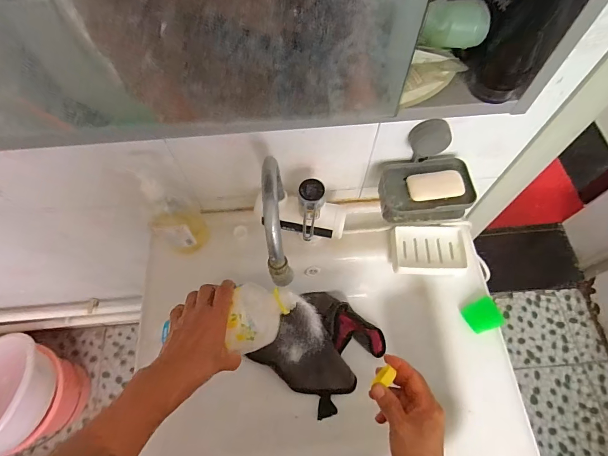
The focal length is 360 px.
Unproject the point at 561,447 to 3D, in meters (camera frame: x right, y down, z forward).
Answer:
(0.878, 0.749, 1.215)

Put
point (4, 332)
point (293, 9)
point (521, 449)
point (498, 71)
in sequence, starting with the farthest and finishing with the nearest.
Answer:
1. point (4, 332)
2. point (521, 449)
3. point (498, 71)
4. point (293, 9)

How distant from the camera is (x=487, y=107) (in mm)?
309

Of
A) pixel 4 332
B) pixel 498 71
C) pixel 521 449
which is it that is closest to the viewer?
pixel 498 71

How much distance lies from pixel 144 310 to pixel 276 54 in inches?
20.51

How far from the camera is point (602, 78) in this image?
459 millimetres

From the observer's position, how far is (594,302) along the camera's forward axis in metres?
1.388

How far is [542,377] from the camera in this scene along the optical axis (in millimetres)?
1304

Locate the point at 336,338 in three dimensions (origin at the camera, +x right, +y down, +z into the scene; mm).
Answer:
(62, 215, 692)

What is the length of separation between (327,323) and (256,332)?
268mm

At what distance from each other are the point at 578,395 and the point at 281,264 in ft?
4.697

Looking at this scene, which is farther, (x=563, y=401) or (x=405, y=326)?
(x=563, y=401)

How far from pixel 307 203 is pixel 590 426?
4.610ft

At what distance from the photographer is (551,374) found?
1.305m

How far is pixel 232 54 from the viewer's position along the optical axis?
9.39 inches

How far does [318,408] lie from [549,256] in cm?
147.2

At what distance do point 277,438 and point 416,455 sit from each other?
11.36 inches

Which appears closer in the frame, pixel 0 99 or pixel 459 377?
pixel 459 377

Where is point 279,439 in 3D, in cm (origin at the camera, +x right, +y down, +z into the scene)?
(-4.2, 35.4, 59.8)

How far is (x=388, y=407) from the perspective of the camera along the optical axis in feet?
1.419

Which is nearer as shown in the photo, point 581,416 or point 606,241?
point 581,416

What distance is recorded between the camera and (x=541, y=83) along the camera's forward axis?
0.966 feet

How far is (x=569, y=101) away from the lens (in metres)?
0.492
